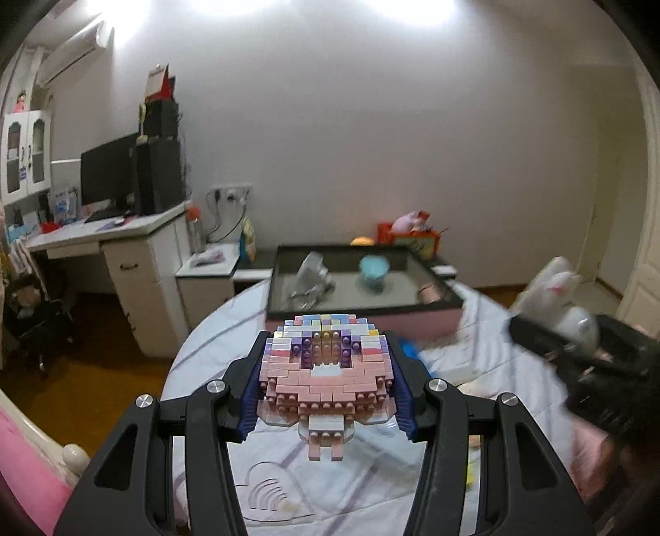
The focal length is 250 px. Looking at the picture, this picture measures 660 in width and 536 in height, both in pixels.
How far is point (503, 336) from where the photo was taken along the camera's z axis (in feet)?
1.045

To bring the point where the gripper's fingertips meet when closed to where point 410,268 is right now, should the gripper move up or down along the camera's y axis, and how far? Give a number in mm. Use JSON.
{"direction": "up", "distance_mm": 41}

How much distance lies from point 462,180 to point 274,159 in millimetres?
1175

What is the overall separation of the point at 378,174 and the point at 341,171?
21.4 cm

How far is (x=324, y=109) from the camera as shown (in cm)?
116.4

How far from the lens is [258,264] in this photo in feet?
4.174

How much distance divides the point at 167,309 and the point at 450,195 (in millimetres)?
1719

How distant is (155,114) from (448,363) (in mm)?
1392

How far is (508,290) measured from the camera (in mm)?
1843

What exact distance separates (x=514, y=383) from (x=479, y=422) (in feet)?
0.899

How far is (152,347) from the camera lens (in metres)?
1.083

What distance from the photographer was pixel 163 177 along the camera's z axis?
3.254 feet

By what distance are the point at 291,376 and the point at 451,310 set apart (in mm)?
301

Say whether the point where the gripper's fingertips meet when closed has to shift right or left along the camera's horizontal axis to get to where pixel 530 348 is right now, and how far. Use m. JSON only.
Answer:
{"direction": "right", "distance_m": 0.115}

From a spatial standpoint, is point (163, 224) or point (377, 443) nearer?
point (377, 443)

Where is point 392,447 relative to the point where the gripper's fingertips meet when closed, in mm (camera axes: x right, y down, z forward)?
(55, 107, 33)

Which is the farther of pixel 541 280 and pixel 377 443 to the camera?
pixel 377 443

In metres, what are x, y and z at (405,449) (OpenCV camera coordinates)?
(0.066, 0.143, 0.160)

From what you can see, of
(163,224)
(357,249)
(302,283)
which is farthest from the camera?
(163,224)

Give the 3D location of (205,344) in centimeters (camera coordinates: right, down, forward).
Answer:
(-16.0, 9.8, 30.7)

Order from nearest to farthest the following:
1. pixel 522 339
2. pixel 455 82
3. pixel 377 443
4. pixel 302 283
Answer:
1. pixel 522 339
2. pixel 377 443
3. pixel 302 283
4. pixel 455 82

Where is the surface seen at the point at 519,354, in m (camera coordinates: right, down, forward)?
(0.288, 0.122, 0.276)

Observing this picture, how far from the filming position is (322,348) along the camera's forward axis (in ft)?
0.342

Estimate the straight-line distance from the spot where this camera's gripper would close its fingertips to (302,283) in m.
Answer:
0.292

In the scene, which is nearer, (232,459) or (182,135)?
(232,459)

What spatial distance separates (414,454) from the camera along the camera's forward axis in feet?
0.507

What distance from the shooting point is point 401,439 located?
0.169 meters
